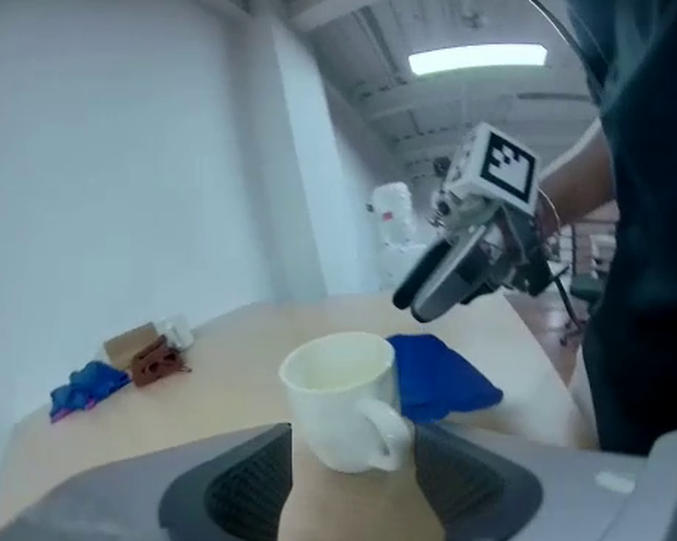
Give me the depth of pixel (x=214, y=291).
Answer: roughly 89.0 cm
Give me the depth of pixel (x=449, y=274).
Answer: roughly 18.0 cm
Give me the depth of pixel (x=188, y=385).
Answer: roughly 32.1 cm
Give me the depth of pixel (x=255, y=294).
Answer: roughly 109.3 cm
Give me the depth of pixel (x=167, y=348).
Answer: roughly 40.0 cm
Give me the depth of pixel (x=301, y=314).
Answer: roughly 64.9 cm
